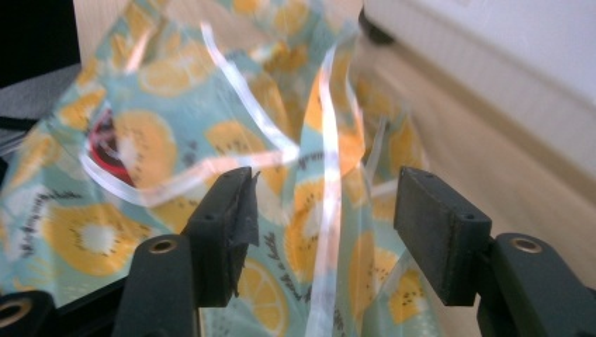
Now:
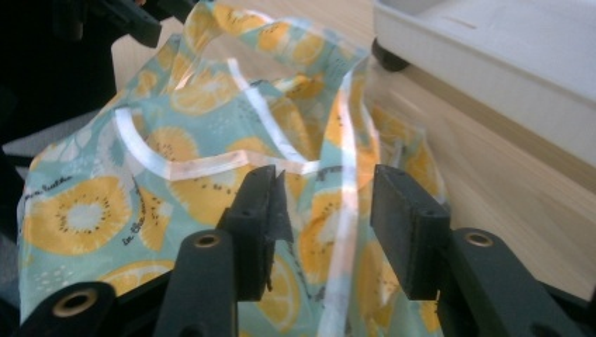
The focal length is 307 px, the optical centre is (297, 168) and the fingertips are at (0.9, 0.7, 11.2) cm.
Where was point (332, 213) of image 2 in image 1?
[315, 204]
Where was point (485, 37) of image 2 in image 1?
[478, 14]
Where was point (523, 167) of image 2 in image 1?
[504, 155]
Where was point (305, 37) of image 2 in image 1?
[288, 3]
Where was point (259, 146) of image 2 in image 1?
[240, 130]
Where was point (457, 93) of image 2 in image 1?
[445, 73]
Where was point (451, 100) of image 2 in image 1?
[439, 80]
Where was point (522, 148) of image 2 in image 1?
[505, 135]
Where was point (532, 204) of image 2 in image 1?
[507, 194]
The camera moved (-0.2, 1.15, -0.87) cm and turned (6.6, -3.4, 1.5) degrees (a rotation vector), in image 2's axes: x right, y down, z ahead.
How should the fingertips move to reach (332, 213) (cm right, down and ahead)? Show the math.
Same point in image 1: (315, 204)
Lens distortion: small
Without the rotation = (315, 204) rotated by (-6.6, 3.4, -1.5) degrees = (335, 240)
Parallax in y = 240 - 213 = 27 px
Pixels from centre = 240 - 168 = 72 px
Depth = (focal length · move down - pixels from centre · move ahead) / parallax = (307 · 1.15 - 72 · (-0.87)) / 27 = (353.05 - (-62.64)) / 27 = 415.69 / 27 = 15.4 cm
Right of the camera = (x - centre x) · depth / focal length = (332 - 297) · 15.4 / 307 = 1.8 cm
Down from the camera = (y - centre y) · depth / focal length = (213 - 168) · 15.4 / 307 = 2.3 cm
Offset = (right, down, depth) - fingertips = (1.8, 2.3, 15.4) - (0.9, 0.7, 11.2) = (0.9, 1.6, 4.2) cm
Would the fingertips close on that exact spot? no
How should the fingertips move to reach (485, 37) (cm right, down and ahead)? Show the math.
Same point in image 1: (478, 14)
Lens distortion: small
Without the rotation = (478, 14) rotated by (-6.6, 3.4, -1.5) degrees = (490, 47)
Parallax in y = 47 - 37 = 10 px
Pixels from centre = 47 - 168 = -121 px
Depth = (focal length · move down - pixels from centre · move ahead) / parallax = (307 · 1.15 - (-121) · (-0.87)) / 10 = (353.05 - 105.27) / 10 = 247.78 / 10 = 24.8 cm
Right of the camera ≈ 15.4 cm
Down from the camera ≈ -10.7 cm
Offset = (right, down, depth) - fingertips = (15.4, -10.7, 24.8) - (0.9, 0.7, 11.2) = (14.5, -11.4, 13.6) cm
Would the fingertips close on that exact spot? no
